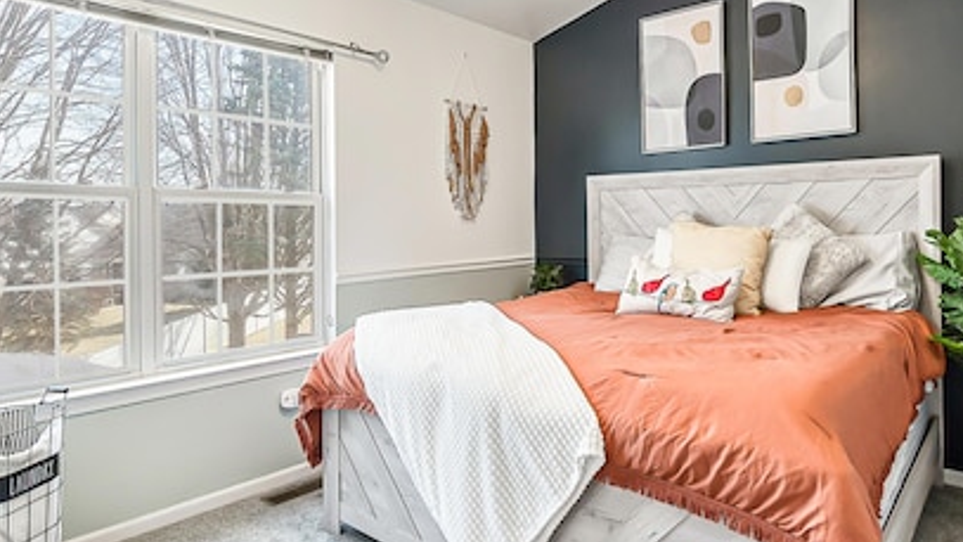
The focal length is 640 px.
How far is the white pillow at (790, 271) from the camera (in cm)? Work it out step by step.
Edges: (792, 238), (777, 312)
Actual size ≈ 34.4 cm
Size in the image = √((792 − 777)² + (312 − 238)²) = 76 px
Depth = focal length × actual size ÷ size in the image = 640 × 34.4 ÷ 76 = 289.7 cm
